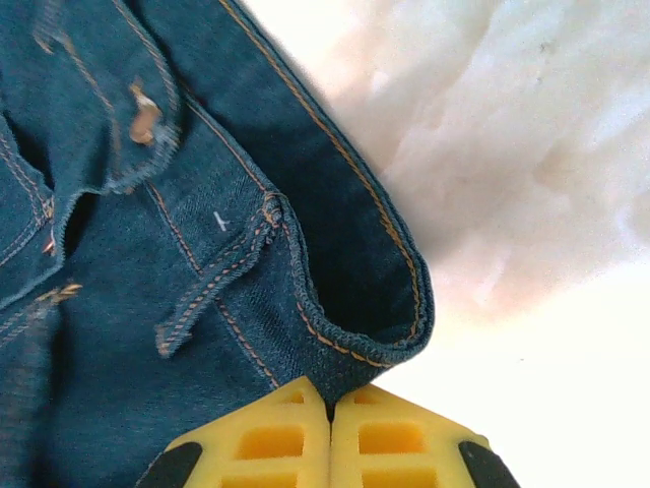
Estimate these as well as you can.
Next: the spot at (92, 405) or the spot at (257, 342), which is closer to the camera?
the spot at (257, 342)
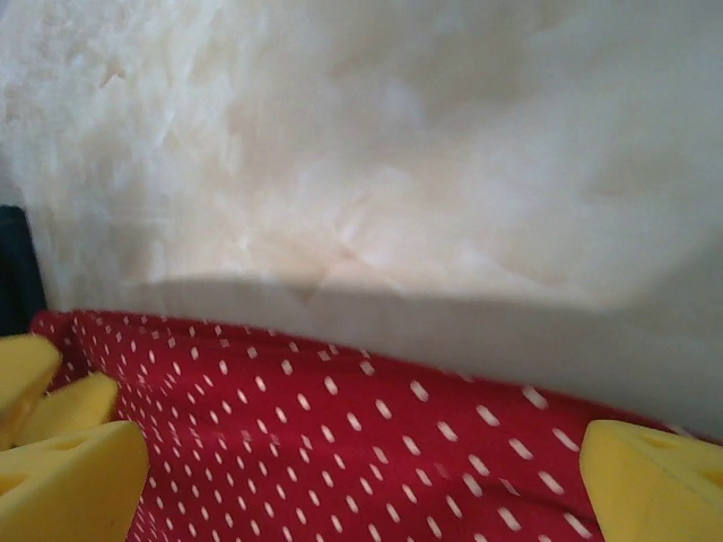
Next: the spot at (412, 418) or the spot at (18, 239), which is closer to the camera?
the spot at (412, 418)
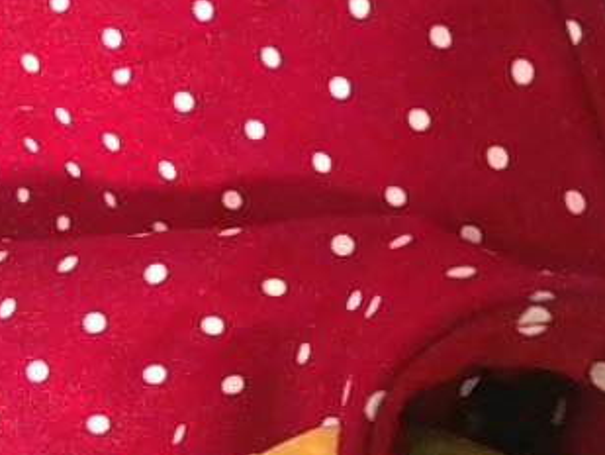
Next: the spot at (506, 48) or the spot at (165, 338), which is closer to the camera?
the spot at (506, 48)
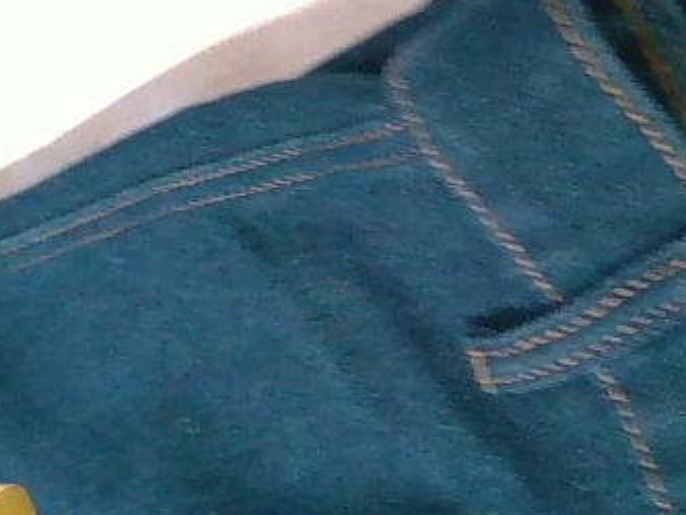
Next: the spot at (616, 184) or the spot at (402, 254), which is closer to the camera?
the spot at (616, 184)
